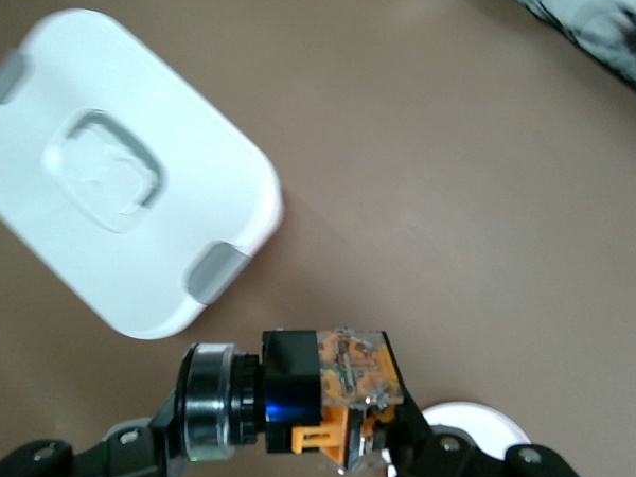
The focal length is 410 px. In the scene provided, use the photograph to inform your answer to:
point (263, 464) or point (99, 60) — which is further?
point (263, 464)

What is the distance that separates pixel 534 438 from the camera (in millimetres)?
501

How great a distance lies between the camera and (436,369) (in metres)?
0.52

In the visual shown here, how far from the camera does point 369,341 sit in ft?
0.46

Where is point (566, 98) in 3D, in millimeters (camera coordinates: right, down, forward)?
(311, -176, 508)

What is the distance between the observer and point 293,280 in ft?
1.82

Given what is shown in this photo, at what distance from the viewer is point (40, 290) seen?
0.61 m

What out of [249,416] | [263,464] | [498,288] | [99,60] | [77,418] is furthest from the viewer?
[77,418]

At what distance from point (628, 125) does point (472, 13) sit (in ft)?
0.79

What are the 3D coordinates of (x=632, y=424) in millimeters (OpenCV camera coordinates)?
(383, 227, 485)

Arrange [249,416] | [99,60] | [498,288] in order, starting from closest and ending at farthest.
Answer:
[249,416] → [99,60] → [498,288]

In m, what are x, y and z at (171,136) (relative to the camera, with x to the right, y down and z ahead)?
(-0.148, -0.103, 0.416)

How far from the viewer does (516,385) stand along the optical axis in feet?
1.66

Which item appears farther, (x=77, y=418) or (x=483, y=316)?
(x=77, y=418)

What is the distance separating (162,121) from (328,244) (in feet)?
0.82

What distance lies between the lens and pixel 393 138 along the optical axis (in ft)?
1.77

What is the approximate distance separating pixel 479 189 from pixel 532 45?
19.4 centimetres

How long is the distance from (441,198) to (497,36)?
0.22m

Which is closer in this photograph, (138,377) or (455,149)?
(455,149)

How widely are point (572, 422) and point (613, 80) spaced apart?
42.7 centimetres

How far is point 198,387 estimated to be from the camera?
0.396 ft

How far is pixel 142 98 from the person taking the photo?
1.384 feet

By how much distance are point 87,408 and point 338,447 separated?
0.61 meters
